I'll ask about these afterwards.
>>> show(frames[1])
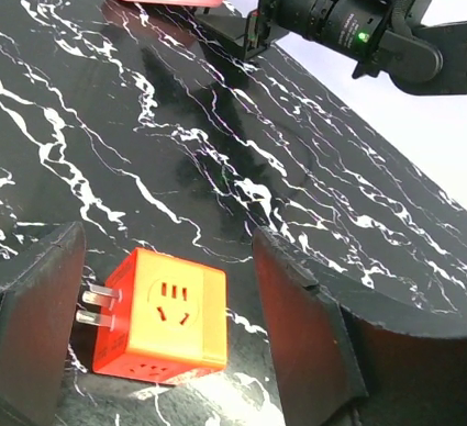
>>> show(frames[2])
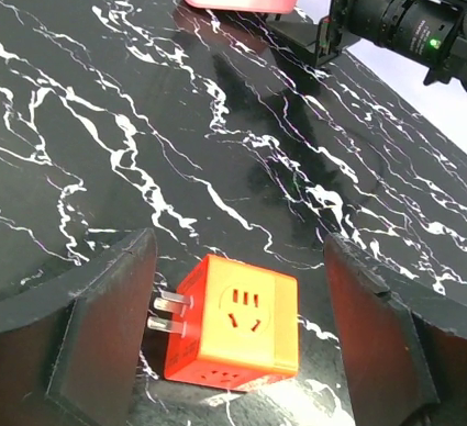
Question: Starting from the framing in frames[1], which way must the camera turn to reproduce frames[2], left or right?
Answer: left

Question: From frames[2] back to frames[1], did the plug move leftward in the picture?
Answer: yes

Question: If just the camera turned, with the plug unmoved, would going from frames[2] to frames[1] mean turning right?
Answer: yes

